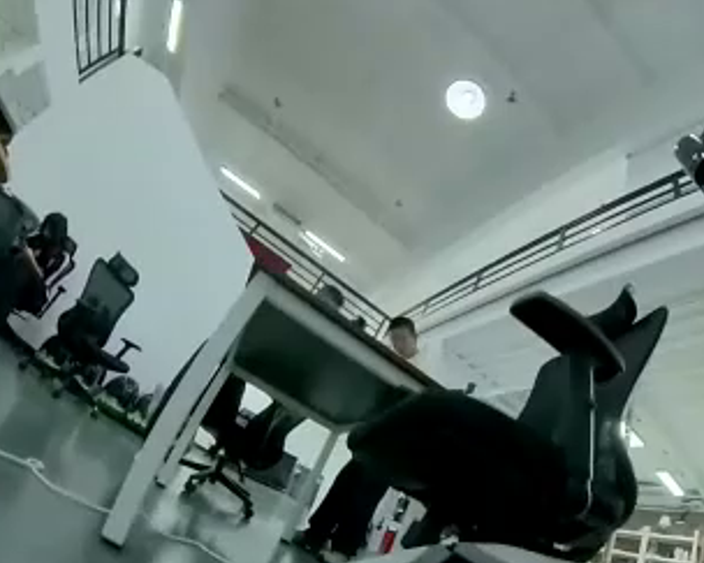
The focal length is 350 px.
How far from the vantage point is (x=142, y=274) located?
347.6cm

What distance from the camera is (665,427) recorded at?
2883 millimetres

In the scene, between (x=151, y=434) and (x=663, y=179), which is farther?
(x=663, y=179)

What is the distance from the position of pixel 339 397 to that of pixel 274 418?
104.5 centimetres

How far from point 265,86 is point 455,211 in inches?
165.72

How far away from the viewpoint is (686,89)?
2.997 metres

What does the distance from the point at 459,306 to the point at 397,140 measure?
12.096 feet

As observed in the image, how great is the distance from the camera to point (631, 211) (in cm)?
265.4

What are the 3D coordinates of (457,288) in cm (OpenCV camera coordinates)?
(144.3, 6.1, 477.7)

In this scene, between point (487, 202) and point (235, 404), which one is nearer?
point (235, 404)

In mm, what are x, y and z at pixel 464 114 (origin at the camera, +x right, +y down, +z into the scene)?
(1267, -2107, 4182)

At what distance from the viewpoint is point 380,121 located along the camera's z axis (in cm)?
602.6

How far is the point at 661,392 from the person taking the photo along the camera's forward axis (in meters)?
2.670

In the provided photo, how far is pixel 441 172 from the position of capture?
6079 millimetres

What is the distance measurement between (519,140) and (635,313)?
501.2 centimetres

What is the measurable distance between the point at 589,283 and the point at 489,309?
3.585 feet

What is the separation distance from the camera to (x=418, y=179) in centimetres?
642.7

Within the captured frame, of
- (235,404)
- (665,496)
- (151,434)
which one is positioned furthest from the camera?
(665,496)

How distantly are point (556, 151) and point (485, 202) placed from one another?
1448mm

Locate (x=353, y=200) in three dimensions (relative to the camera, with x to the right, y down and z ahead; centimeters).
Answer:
(-0.1, -169.0, 759.7)

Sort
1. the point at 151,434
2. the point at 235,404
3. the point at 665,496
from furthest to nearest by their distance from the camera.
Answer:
1. the point at 665,496
2. the point at 235,404
3. the point at 151,434

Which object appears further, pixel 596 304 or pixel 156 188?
pixel 156 188

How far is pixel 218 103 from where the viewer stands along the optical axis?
288.78 inches
